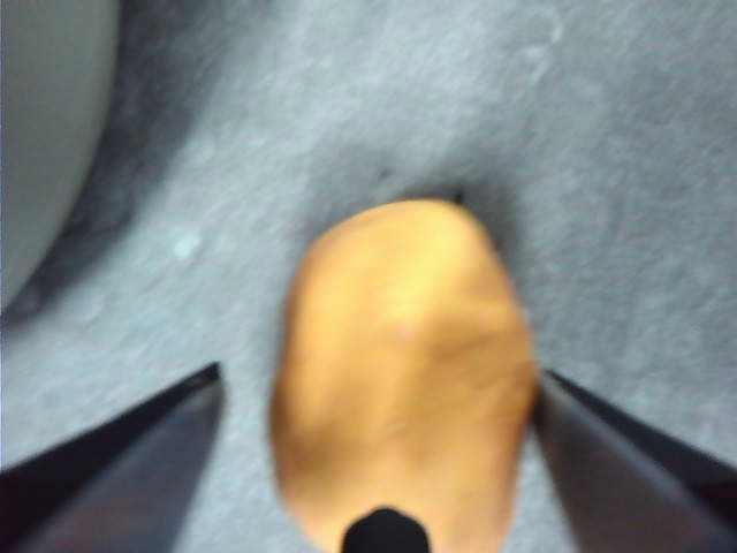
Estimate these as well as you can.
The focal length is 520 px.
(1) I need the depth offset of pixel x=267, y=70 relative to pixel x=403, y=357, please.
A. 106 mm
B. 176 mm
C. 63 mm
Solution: C
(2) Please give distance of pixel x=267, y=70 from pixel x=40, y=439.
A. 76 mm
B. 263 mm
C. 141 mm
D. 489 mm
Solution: C
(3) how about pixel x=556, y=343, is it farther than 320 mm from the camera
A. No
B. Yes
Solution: A
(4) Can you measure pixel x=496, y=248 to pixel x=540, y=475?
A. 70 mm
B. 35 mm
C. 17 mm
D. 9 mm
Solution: A
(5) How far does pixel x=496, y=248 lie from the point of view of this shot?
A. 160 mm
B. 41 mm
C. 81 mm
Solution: A
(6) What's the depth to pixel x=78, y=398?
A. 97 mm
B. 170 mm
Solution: B
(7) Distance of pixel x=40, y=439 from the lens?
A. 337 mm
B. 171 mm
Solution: B
